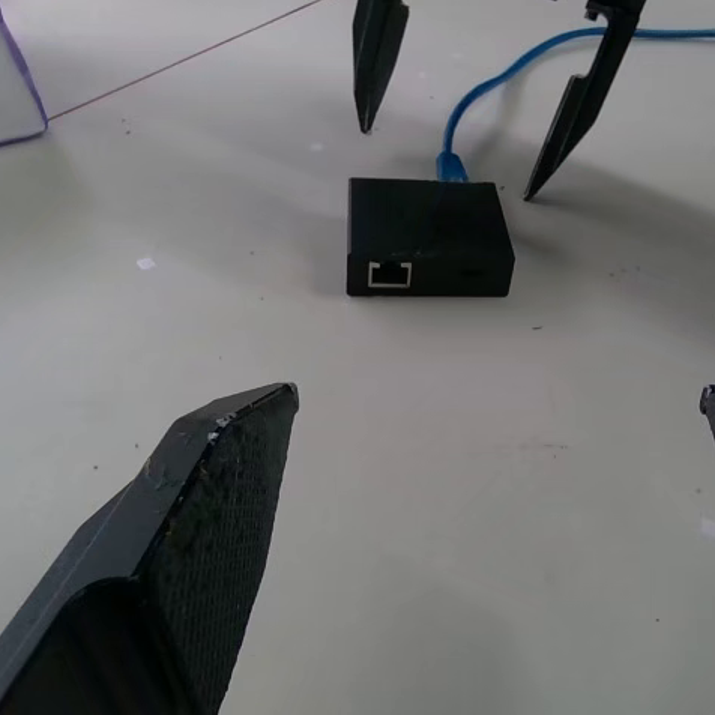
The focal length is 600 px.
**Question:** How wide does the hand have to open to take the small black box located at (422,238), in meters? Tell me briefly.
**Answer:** The small black box located at (422,238) is roughly 0.054 meters across.

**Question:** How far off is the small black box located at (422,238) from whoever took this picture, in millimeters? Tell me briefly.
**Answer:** The small black box located at (422,238) is at a depth of 199 millimeters.

